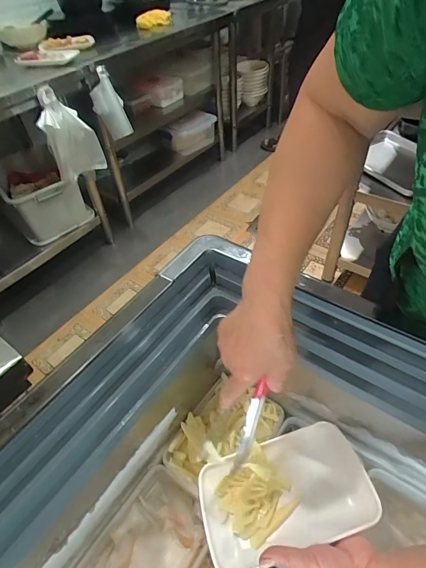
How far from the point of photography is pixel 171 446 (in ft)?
1.720

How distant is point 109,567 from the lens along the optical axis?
45.2 centimetres

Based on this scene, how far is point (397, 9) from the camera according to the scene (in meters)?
0.203

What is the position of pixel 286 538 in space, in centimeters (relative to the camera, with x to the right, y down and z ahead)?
(8.8, 30.6, 40.9)

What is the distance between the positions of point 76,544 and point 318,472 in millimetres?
318

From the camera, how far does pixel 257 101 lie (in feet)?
6.805

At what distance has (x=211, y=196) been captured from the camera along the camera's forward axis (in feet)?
6.693

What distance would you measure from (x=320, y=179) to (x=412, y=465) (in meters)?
0.392

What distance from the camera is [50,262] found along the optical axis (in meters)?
1.427

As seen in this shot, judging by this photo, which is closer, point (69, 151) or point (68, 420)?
point (68, 420)

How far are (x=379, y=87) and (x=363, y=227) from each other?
1238 mm

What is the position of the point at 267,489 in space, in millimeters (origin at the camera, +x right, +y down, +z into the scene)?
(70, 267, 443)

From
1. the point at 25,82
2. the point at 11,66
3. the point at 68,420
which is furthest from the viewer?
the point at 11,66

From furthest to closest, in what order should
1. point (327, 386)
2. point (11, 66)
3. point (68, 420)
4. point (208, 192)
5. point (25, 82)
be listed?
point (208, 192) > point (11, 66) > point (25, 82) > point (327, 386) > point (68, 420)

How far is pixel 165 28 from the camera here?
54.19 inches

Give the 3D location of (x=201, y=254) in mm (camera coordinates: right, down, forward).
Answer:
(-16, -43, 490)

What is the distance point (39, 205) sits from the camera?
1.325 meters

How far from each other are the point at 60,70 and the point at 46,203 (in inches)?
18.66

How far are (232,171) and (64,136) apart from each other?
3.686ft

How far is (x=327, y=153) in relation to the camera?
31.3cm

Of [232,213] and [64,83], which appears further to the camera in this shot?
[232,213]

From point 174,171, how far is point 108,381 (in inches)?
59.79

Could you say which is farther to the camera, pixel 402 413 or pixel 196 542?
pixel 196 542
